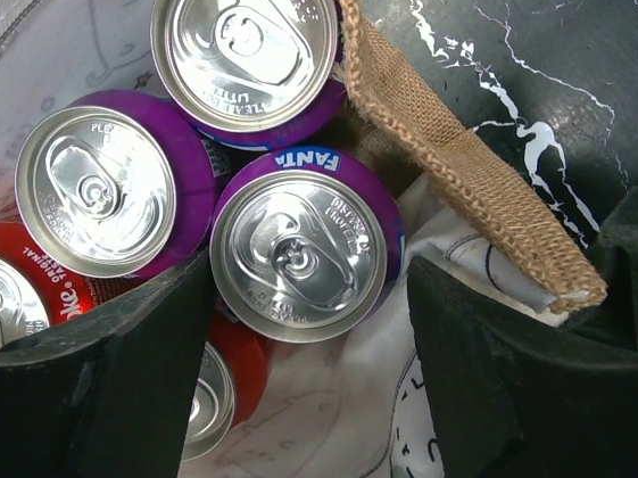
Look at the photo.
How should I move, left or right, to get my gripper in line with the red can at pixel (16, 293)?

left

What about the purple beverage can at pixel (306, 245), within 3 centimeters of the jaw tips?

yes

